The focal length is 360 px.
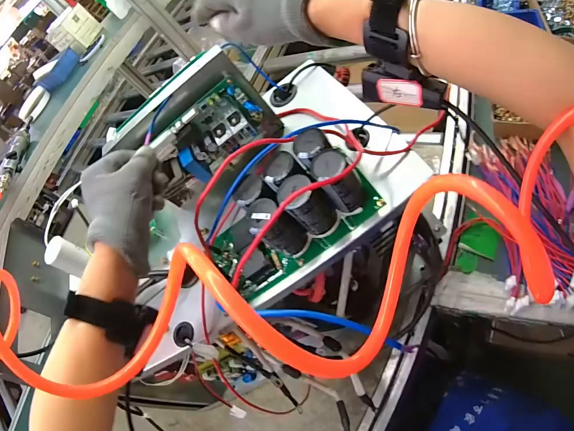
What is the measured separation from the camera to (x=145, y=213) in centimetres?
29.4

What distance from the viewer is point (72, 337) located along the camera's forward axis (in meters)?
0.225

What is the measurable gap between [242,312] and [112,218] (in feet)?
0.605

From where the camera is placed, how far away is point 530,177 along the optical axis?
0.188 meters

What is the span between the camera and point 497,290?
44.9 centimetres

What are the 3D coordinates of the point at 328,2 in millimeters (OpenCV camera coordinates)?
(35, -154, 230)

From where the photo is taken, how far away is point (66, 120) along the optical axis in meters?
0.636

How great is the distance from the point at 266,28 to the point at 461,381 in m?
0.677

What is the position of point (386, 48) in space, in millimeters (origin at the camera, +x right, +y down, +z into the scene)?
(72, -110, 221)

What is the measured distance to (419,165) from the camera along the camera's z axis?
1.117 feet

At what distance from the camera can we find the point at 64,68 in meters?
0.726

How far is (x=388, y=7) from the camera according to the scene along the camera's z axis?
0.204 m

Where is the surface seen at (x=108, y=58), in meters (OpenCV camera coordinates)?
(-0.403, -0.355, 0.692)

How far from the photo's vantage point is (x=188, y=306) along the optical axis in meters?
0.390
